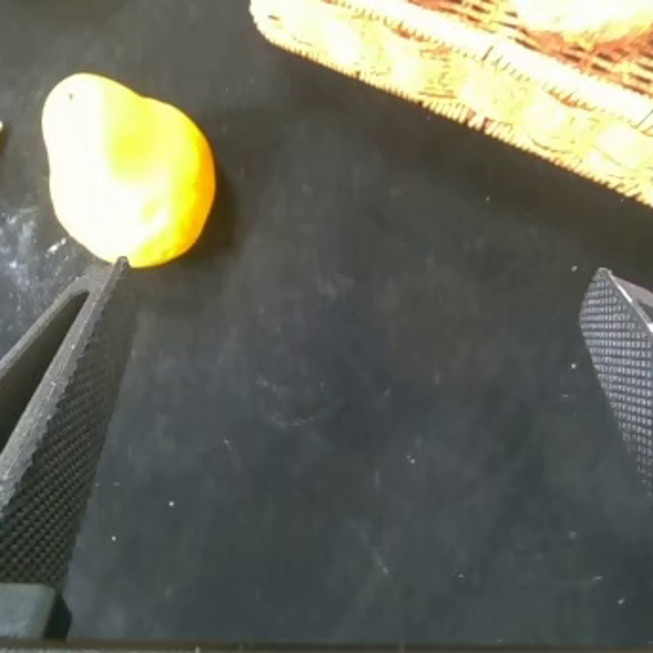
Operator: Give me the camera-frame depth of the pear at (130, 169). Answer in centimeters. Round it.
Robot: 24 centimeters.
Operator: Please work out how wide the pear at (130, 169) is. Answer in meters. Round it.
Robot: 0.07 meters.
